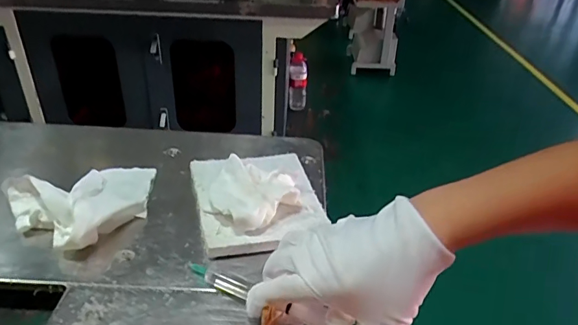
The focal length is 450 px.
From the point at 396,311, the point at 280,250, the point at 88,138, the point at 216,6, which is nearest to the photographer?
the point at 396,311

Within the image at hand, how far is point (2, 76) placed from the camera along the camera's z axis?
5.479ft

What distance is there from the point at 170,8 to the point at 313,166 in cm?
114.4

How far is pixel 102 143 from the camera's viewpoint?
60.4 centimetres

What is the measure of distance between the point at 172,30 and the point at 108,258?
124.0 centimetres

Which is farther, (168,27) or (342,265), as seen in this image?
(168,27)

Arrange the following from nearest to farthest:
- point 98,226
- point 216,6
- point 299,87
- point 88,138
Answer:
point 98,226 → point 88,138 → point 216,6 → point 299,87

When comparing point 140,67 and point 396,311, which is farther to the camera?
point 140,67

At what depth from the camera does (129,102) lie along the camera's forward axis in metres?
1.736

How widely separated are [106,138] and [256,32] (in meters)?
1.066

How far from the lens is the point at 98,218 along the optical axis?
1.433 ft

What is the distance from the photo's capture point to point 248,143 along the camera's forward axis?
63.5cm

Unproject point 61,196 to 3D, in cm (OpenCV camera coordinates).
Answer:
(-22.6, 3.4, 44.9)

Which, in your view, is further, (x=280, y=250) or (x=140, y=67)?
(x=140, y=67)

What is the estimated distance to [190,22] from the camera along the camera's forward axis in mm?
1502

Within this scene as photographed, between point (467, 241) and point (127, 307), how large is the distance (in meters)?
0.283

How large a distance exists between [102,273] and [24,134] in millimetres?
310

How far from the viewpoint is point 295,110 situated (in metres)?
2.537

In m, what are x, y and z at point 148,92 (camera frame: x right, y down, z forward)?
(-0.528, -0.262, 1.696)

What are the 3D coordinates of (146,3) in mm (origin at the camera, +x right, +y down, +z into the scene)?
(-476, -533, 1509)

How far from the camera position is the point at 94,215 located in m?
0.437

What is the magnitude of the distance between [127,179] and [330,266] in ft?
0.982

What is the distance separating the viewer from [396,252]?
0.331 metres
